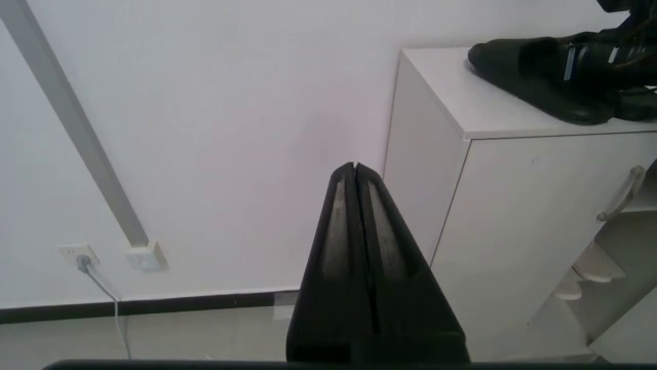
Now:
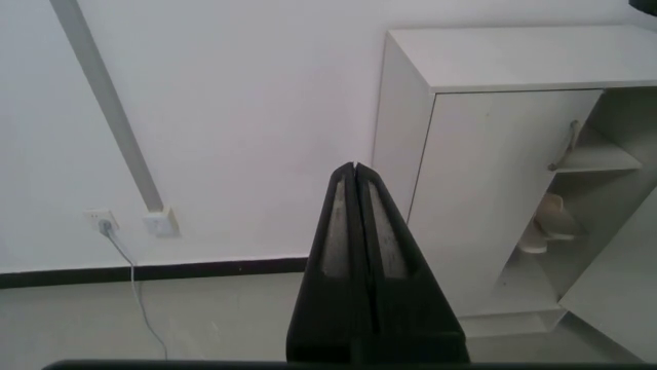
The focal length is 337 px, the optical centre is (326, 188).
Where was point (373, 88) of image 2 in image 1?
[383, 113]
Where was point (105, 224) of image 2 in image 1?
[83, 259]
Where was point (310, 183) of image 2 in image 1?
[311, 214]
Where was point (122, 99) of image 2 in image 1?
[96, 127]
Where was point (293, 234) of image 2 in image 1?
[289, 267]
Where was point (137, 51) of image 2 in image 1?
[110, 74]
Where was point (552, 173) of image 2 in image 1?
[602, 222]
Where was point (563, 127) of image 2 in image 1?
[622, 173]
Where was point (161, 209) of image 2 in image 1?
[146, 243]
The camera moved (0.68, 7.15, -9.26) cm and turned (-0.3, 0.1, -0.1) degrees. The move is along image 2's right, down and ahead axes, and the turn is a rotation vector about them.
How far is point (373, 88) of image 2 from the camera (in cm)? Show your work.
Same point in image 1: (383, 113)
Lens distortion: small
With the camera's turn undone = (383, 113) rotated by (0.3, -0.1, 0.1) degrees = (383, 111)
Shift in y = 111 - 88 = 23 px
Pixels from centre = 111 - 188 = -77 px
Depth = (focal length × move down - pixels from centre × move ahead) / shift = (337 × 7.15 - (-77) × (-9.26)) / 23 = (2409.55 - 713.02) / 23 = 1696.53 / 23 = 73.8 cm
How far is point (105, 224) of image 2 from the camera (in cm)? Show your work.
Same point in image 1: (83, 259)
Lens distortion: small
With the camera's turn undone = (83, 259) rotated by (0.3, -0.1, 0.1) degrees = (82, 257)
Shift in y = 257 - 224 = 33 px
Pixels from centre = 257 - 188 = 69 px
Depth = (focal length × move down - pixels from centre × move ahead) / shift = (337 × 7.15 - 69 × (-9.26)) / 33 = (2409.55 - (-638.94)) / 33 = 3048.49 / 33 = 92.4 cm
